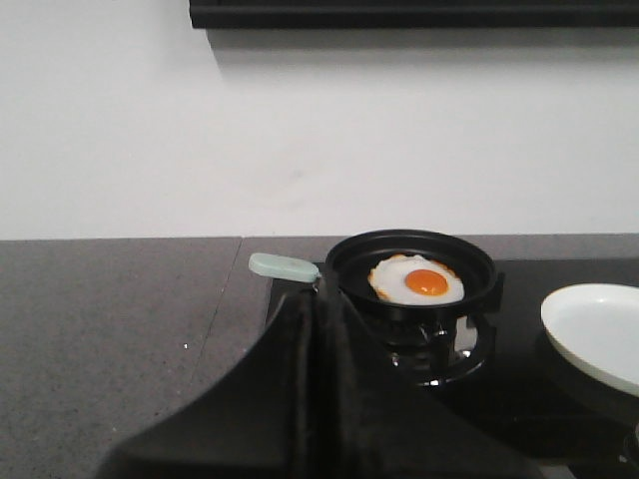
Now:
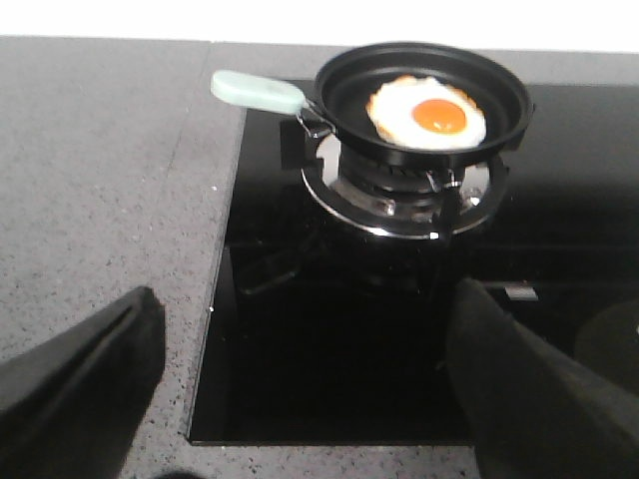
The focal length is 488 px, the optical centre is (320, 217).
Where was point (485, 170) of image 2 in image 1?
[474, 329]
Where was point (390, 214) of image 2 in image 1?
[395, 365]
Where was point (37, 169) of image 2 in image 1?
[99, 340]
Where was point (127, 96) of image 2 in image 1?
[174, 281]
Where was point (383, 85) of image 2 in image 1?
[381, 261]
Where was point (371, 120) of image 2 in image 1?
[372, 286]
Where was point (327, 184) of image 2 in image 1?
hidden
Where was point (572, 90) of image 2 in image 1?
[544, 264]
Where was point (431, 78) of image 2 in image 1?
[418, 255]
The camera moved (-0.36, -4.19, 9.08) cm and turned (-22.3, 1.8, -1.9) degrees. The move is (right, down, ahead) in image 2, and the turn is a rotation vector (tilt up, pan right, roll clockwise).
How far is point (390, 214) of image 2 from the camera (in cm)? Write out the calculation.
Same point in image 1: (395, 365)
Lens distortion: small
With the camera's turn undone = (395, 365) rotated by (22.3, -1.8, 1.9) degrees = (375, 172)
Disparity in y = 172 - 214 = -42 px
Pixels from centre = 172 - 217 = -45 px
Depth = (focal length * move down - pixels from centre * move ahead) / disparity = (488 * (-4.19) - (-45) * 9.08) / (-42) = (-2044.72 - (-408.6)) / (-42) = -1636.12 / (-42) = 39.0 cm
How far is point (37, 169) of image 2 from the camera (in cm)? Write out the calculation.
Same point in image 1: (99, 340)
Lens distortion: small
With the camera's turn undone = (99, 340) rotated by (22.3, -1.8, 1.9) degrees = (83, 140)
Disparity in x = 83 - 37 = 46 px
Pixels from centre = 83 - 320 = -237 px
Depth = (focal length * move right - pixels from centre * move ahead) / disparity = (488 * (-0.36) - (-237) * 9.08) / 46 = (-175.68 - (-2151.96)) / 46 = 1976.28 / 46 = 43.0 cm
